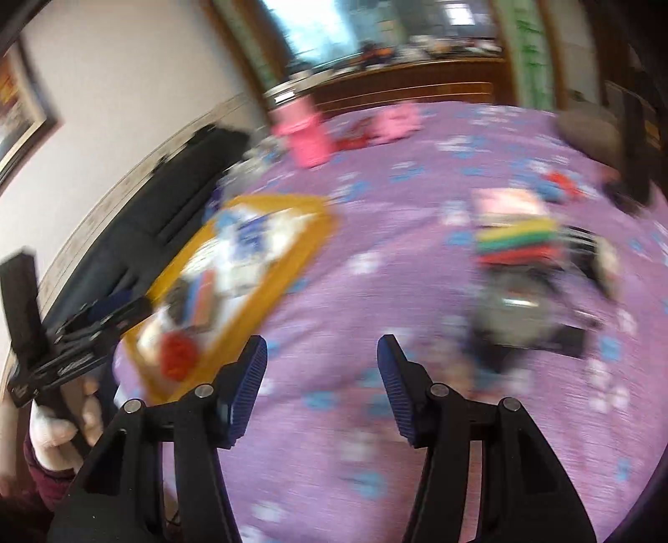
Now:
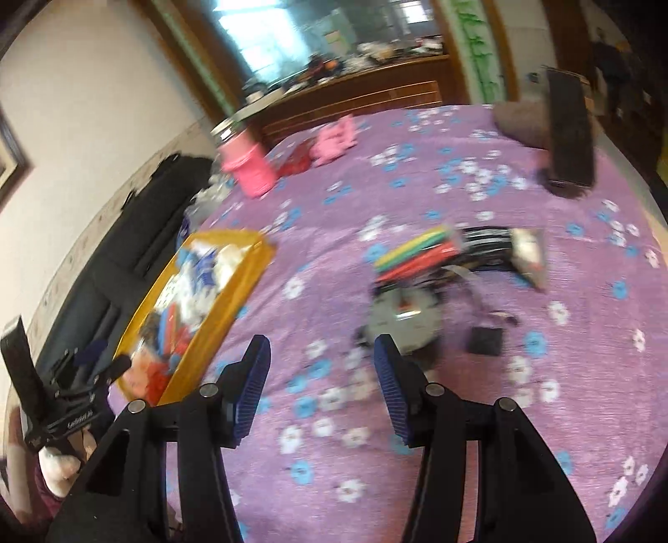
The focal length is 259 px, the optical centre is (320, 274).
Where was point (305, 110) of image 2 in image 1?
[353, 94]
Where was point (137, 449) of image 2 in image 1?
on the gripper
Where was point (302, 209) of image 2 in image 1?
[368, 183]
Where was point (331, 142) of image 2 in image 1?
[393, 123]
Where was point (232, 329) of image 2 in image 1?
[283, 304]
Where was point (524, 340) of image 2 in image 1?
[601, 344]
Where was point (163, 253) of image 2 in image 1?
[188, 224]
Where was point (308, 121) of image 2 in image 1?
[355, 105]
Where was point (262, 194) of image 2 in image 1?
[315, 165]
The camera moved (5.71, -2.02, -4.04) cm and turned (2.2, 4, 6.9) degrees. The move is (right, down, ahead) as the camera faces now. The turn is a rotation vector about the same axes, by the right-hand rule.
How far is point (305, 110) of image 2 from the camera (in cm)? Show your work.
Match in image 1: (353, 94)
Lens distortion: too large to triangulate
Depth ≈ 110.4 cm
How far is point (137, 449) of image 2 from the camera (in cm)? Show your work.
Match in image 1: it moves with the camera, so can't triangulate
Depth ≈ 4.4 cm
